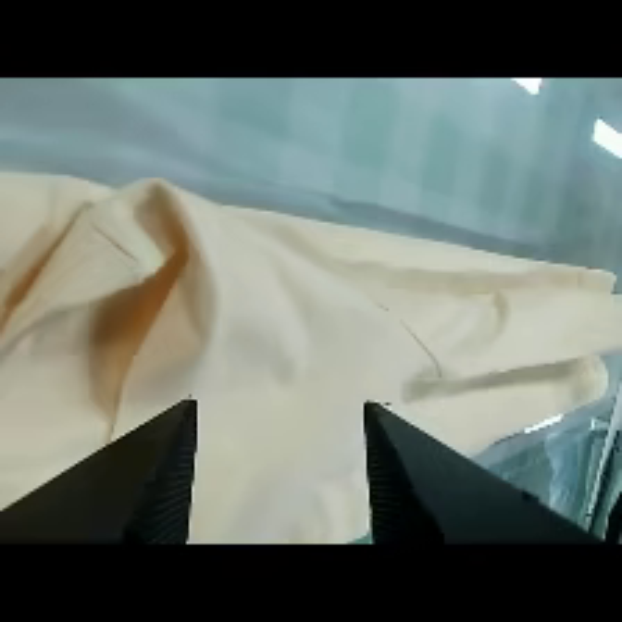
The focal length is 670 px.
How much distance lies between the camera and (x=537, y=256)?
0.511 meters

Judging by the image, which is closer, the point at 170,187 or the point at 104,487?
the point at 104,487

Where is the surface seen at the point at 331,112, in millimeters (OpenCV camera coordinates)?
(18, -90, 285)

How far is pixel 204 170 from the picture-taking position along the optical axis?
0.238m

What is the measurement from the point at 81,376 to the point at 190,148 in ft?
0.281

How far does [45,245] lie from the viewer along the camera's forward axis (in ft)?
0.648

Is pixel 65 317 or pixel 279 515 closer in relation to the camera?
pixel 65 317

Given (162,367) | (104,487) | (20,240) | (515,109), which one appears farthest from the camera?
(515,109)

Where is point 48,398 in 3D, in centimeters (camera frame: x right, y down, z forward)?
(-7.6, 2.4, 20.9)

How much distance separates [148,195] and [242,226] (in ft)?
0.154

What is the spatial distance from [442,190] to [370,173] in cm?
7.4

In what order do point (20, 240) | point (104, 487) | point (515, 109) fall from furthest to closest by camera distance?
point (515, 109)
point (20, 240)
point (104, 487)

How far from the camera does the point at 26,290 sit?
0.196m

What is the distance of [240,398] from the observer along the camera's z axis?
11.05 inches

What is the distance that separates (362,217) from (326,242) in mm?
30

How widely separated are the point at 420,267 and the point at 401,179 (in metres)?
0.054

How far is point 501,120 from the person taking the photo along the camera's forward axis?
0.411m

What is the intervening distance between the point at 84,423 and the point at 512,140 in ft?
1.095

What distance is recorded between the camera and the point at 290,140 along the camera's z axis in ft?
0.883

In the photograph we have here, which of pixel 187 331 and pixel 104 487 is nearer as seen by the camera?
pixel 104 487

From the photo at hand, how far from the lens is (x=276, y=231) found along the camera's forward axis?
0.275 m

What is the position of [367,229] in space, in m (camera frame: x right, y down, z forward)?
(0.038, -0.045, 0.327)

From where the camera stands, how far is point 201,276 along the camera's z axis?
235mm
